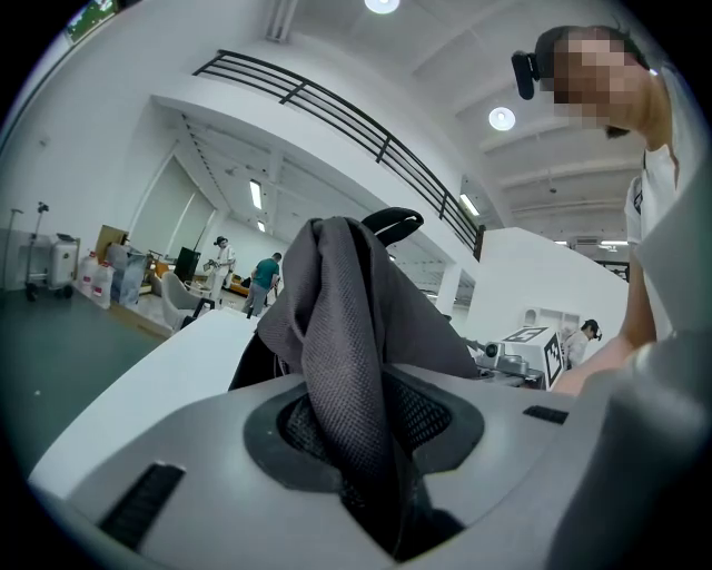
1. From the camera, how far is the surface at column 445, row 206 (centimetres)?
Somewhere near 286 cm.
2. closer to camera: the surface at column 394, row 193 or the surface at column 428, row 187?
Pretty sure it's the surface at column 394, row 193.
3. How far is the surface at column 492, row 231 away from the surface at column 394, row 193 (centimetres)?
I'd say 290 cm.
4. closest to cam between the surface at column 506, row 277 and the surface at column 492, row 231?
The surface at column 506, row 277 is nearer the lens.
